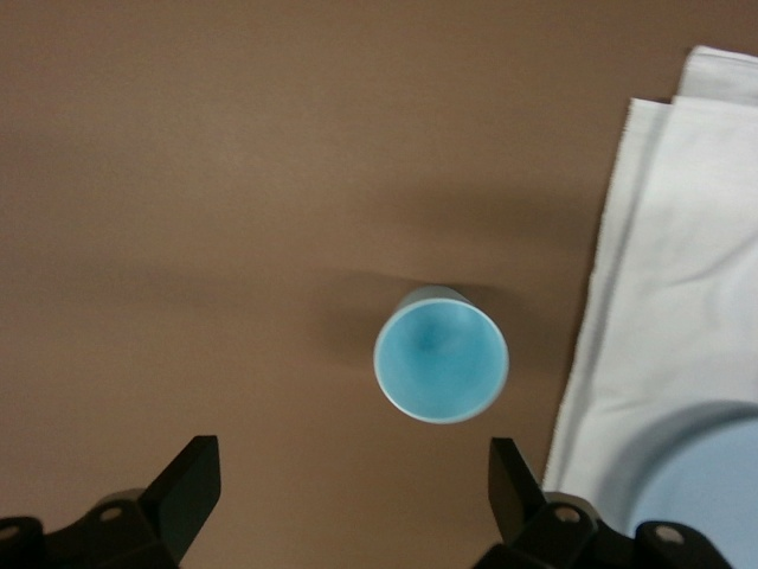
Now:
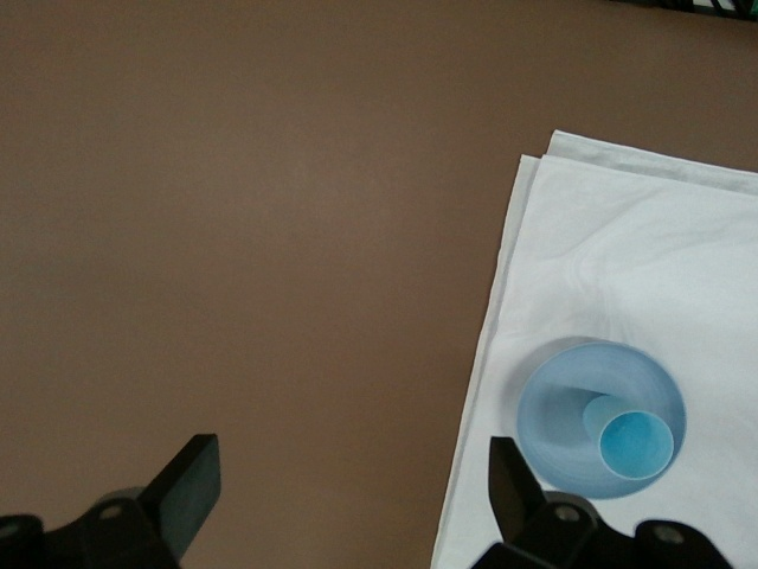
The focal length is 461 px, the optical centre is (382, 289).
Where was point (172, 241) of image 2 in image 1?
[20, 295]
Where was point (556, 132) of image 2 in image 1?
[696, 50]
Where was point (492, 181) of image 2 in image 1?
[580, 153]
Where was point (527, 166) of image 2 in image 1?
[643, 120]
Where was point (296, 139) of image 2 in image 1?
[214, 95]
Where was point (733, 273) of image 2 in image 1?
out of view
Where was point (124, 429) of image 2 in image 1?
out of view
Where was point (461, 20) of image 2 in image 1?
out of view
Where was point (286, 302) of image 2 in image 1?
[234, 382]
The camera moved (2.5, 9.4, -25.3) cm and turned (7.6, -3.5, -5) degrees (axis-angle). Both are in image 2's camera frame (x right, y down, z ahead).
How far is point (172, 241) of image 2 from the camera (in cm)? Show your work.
In image 1: (20, 295)
Lens distortion: small
Corrected for the turn = (20, 295) rotated by (-7.6, 3.5, 5) degrees = (60, 326)
Parallax in x = 60 - 172 = -112 px
Pixels from centre = 60 - 382 = -322 px
Depth = (focal length · move right - pixels from centre · move ahead) / parallax = (461 · 2.5 - (-322) · (-25.3)) / (-112) = (1152.5 - 8146.6) / (-112) = -6994.1 / (-112) = 62.4 cm
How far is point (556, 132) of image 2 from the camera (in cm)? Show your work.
In image 1: (696, 50)
Lens distortion: small
Corrected for the turn = (696, 50) rotated by (-7.6, 3.5, 5) degrees = (737, 143)
Parallax in x = 737 - 556 = 181 px
Pixels from centre = 737 - 382 = 355 px
Depth = (focal length · move right - pixels from centre · move ahead) / parallax = (461 · 2.5 - 355 · (-25.3)) / 181 = (1152.5 - (-8981.5)) / 181 = 10134 / 181 = 56.0 cm
